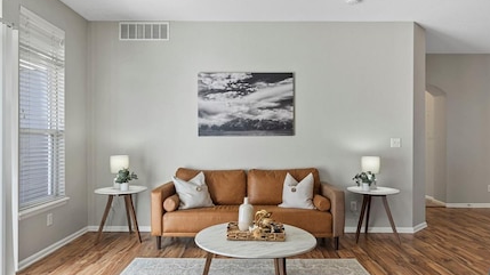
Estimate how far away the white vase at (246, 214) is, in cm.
263.3
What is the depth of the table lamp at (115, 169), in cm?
405.5
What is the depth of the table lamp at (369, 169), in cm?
406.6
